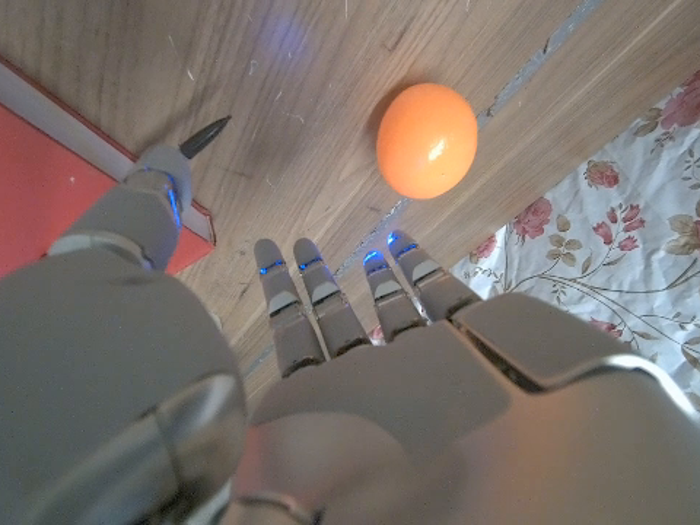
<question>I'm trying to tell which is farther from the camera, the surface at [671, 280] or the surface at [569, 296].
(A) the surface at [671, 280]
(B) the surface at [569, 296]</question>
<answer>(B)</answer>
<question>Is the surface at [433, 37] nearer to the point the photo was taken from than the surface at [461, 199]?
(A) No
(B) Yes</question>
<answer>(B)</answer>
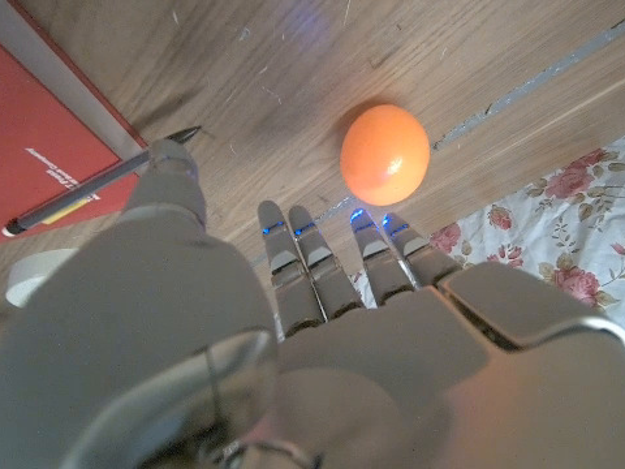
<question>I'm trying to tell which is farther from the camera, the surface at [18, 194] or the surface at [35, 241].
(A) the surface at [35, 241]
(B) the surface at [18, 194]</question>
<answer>(A)</answer>
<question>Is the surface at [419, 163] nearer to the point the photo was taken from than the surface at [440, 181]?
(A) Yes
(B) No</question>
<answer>(A)</answer>
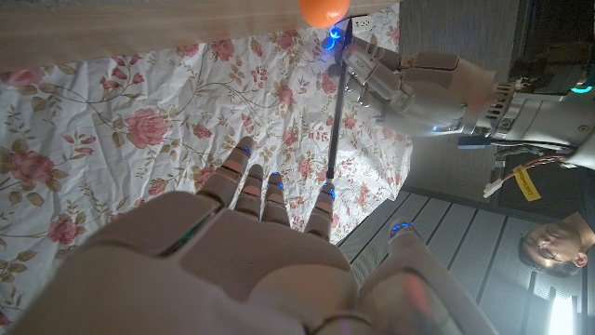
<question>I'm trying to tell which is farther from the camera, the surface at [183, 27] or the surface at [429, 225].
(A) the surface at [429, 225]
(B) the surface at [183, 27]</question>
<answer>(A)</answer>
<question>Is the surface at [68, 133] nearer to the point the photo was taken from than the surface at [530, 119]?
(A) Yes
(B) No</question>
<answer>(B)</answer>
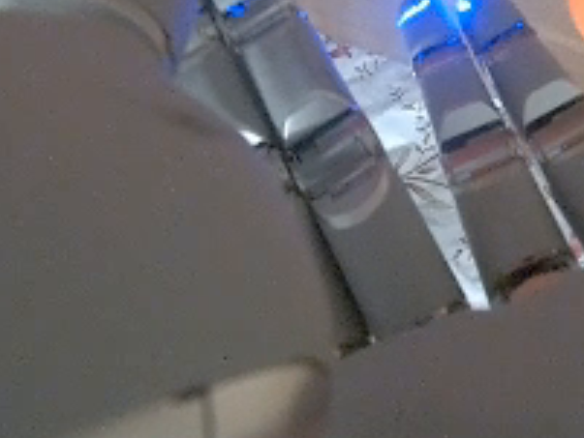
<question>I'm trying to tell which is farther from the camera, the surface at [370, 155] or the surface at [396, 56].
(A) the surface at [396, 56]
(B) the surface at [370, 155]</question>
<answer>(A)</answer>
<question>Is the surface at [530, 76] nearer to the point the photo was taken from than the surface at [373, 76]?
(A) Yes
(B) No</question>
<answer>(A)</answer>
